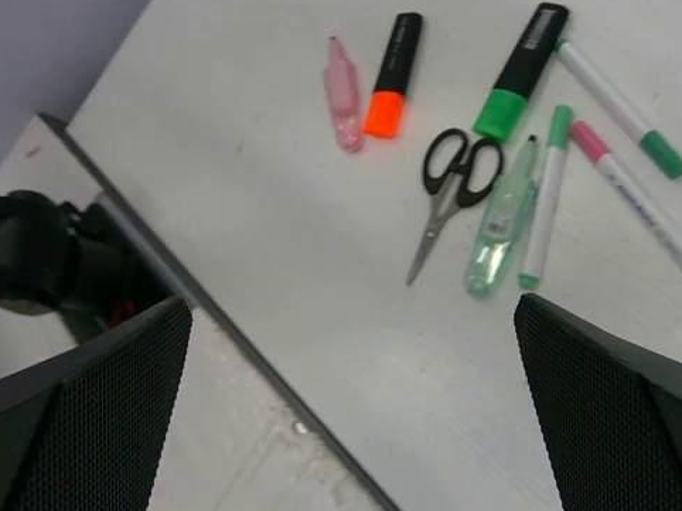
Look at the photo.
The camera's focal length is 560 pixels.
**Question:** Determine the axial distance between the fingertips and the orange highlighter at pixel (x=389, y=92). Use centimeters. Digits only.
**Answer:** 27.0

**Question:** Going 20 centimetres along the direction the fingers point: short of the pink highlighter at pixel (x=341, y=84) still? (Y/N)
**Answer:** Y.

**Question:** What's the approach-axis offset to the green marker at pixel (x=505, y=105) from the fingertips? Use centimeters. Digits only.
**Answer:** 22.3

**Question:** How much lateral travel brings the tool tip in line with the pink highlighter at pixel (x=341, y=84)? Use centimeters.
**Answer:** 1.2 left

**Question:** Need the left-right offset of the green marker at pixel (x=505, y=105) wrt the fingertips. Use centimeters.
**Answer:** 10.1 right

